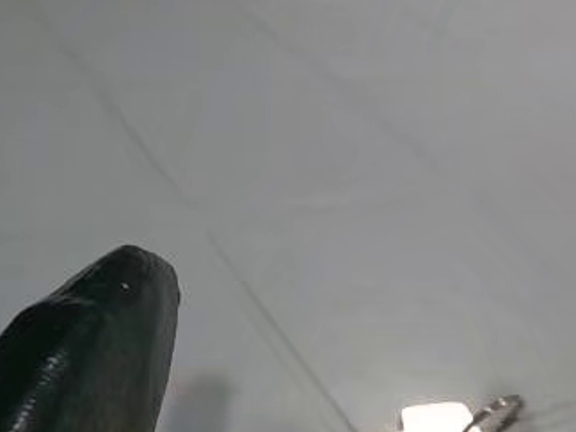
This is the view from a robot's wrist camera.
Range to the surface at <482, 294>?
8.8 inches
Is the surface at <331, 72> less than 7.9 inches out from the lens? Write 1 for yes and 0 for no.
0
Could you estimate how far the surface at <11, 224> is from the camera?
8.8 inches
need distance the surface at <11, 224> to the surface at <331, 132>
5.2 inches
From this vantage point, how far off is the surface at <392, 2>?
18.2 inches
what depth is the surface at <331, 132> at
11.9 inches
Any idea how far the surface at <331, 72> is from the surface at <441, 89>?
2.2 inches
